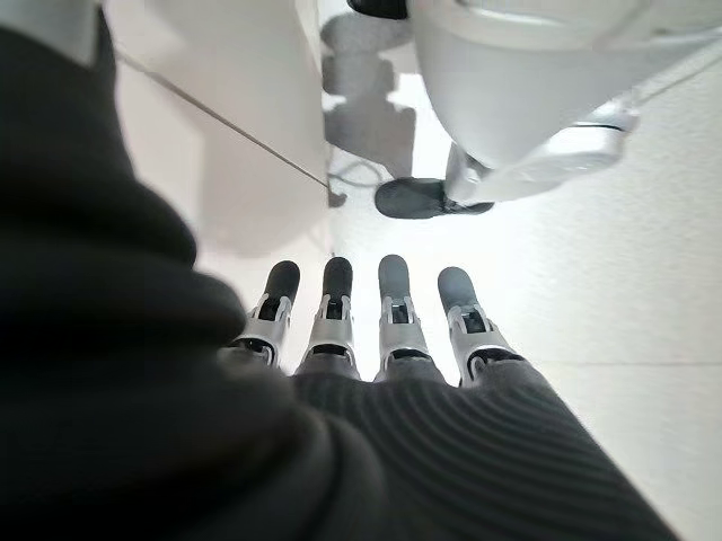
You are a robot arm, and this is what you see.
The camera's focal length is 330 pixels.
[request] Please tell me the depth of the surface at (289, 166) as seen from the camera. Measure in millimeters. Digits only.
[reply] 301
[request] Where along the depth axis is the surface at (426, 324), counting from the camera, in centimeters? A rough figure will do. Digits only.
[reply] 55
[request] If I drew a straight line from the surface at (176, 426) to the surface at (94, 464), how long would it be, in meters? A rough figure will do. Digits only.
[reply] 0.01
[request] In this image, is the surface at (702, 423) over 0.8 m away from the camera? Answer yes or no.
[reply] No
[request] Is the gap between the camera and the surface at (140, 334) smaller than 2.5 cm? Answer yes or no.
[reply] No
